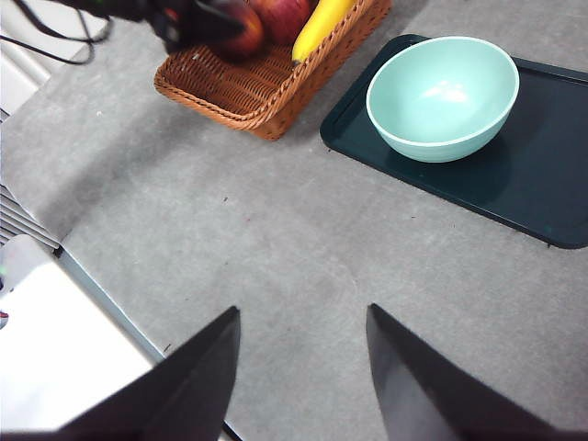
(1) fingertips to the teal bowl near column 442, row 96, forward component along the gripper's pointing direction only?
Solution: 31 centimetres forward.
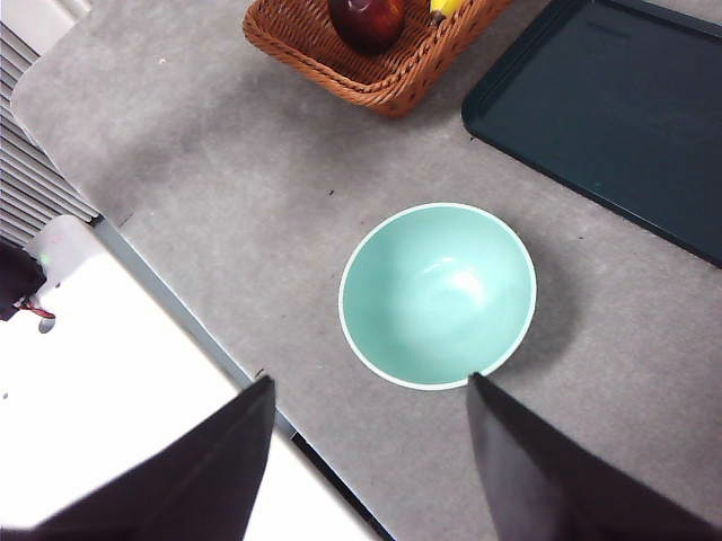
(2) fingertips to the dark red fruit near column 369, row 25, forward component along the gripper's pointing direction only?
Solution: 37 centimetres forward.
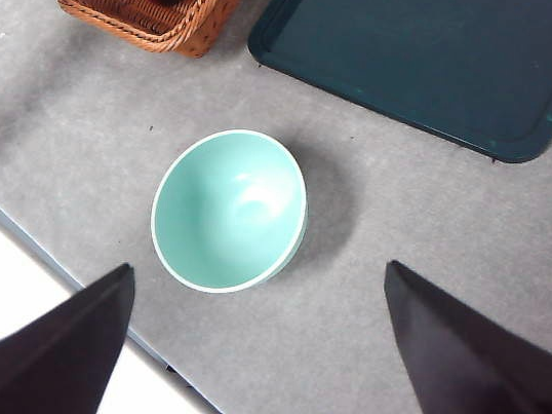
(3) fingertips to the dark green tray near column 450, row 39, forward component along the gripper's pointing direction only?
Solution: 28 centimetres forward.
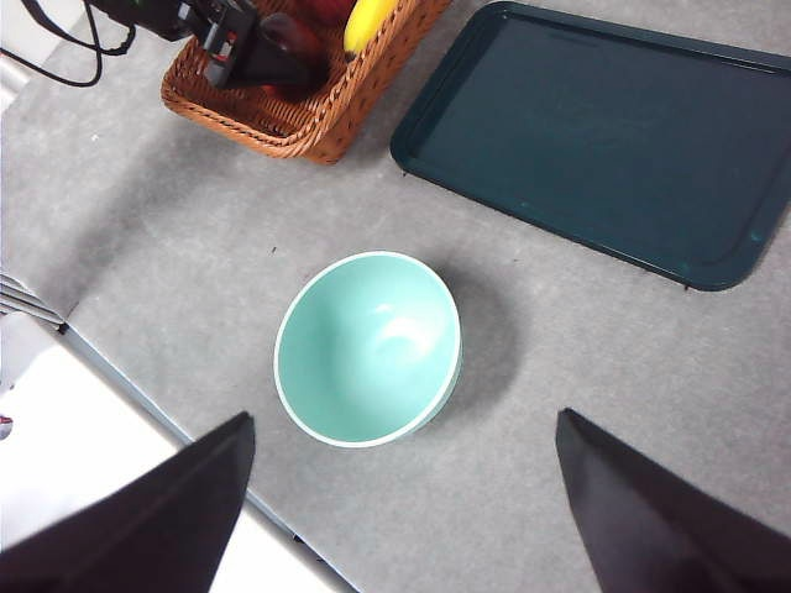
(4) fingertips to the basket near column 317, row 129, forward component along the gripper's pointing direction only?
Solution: 31 centimetres forward.
